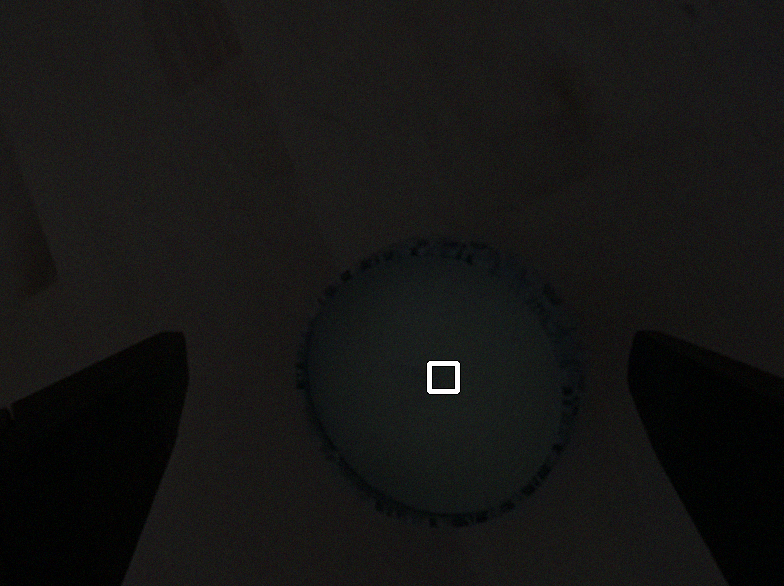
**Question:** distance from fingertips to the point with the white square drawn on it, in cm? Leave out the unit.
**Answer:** 2.6

